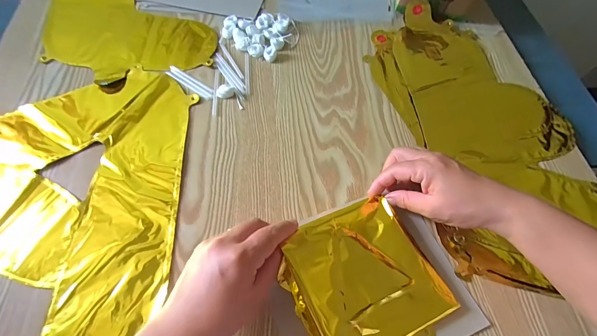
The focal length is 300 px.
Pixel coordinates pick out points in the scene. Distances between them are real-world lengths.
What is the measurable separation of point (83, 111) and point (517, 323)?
56.4cm

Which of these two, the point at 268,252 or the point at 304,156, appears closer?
the point at 268,252

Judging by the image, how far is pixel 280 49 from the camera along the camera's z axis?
1.545 feet

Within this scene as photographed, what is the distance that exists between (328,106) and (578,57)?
1453 mm

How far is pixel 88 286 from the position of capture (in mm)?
295

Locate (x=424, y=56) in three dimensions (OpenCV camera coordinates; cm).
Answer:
(19.8, -17.5, 46.7)

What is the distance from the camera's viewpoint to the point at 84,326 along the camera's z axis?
0.907 ft

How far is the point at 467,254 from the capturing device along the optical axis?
323 millimetres

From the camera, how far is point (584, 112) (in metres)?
0.475

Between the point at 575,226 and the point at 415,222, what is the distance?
134 millimetres

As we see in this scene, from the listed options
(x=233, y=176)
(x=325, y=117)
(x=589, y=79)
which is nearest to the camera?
(x=233, y=176)

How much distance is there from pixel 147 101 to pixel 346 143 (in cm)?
27.9

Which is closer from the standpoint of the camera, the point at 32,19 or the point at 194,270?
the point at 194,270

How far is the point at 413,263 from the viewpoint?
30.1 cm

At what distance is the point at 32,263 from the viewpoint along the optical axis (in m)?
0.304

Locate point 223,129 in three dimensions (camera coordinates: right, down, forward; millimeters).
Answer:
(-100, -51, 394)

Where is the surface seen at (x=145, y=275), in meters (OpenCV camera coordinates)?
(-0.156, 0.110, 0.303)

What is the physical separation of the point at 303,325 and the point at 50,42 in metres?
0.553

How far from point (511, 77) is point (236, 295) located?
0.504 m

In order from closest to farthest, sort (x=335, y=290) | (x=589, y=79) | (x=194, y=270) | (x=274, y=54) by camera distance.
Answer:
(x=194, y=270)
(x=335, y=290)
(x=274, y=54)
(x=589, y=79)

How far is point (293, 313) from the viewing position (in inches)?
11.34

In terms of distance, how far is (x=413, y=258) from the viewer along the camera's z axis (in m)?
0.303

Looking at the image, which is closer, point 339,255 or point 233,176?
point 339,255
